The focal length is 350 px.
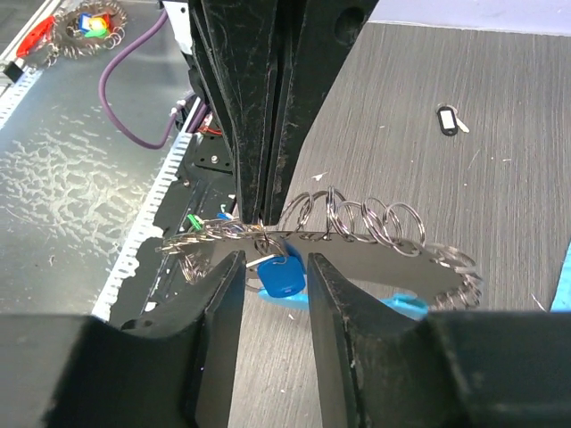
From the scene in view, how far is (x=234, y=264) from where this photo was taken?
0.411 feet

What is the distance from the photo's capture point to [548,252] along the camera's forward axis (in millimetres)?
399

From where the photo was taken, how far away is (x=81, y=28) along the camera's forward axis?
0.68m

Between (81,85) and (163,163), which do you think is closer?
(163,163)

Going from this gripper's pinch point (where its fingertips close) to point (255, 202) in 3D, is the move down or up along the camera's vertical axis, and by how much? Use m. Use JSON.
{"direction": "up", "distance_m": 0.024}

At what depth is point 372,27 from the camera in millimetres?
594

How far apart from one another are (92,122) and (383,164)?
47.6 centimetres

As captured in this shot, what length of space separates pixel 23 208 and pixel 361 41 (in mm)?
599

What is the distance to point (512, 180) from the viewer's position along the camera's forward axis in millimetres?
442

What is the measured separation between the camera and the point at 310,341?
1.294 ft

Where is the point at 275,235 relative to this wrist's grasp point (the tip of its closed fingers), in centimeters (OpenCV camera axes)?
(0.0, -1.0, 1.2)

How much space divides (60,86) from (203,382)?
29.27 inches

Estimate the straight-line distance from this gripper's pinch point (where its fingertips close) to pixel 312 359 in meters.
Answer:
0.28

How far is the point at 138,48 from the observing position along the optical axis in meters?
0.65

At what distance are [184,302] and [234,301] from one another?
0.052ft

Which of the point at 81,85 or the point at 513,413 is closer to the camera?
the point at 513,413

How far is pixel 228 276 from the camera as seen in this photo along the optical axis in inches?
4.39

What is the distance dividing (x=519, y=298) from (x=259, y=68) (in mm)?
414

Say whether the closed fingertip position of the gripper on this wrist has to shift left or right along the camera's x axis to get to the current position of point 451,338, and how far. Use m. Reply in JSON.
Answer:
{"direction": "right", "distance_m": 0.018}

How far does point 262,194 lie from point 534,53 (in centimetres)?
60.4

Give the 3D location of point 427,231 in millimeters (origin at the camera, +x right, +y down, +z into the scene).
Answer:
(181, 16, 430)

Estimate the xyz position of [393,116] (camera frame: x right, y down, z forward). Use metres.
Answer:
(0.164, -0.148, 0.509)

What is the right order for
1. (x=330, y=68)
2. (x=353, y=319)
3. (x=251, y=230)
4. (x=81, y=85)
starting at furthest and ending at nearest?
(x=81, y=85), (x=251, y=230), (x=330, y=68), (x=353, y=319)

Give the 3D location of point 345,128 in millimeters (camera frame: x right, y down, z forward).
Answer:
(95, -130, 511)

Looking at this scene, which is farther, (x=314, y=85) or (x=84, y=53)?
(x=84, y=53)

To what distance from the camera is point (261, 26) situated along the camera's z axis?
88 mm

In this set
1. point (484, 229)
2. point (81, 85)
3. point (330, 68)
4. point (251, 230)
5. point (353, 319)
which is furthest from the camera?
point (81, 85)
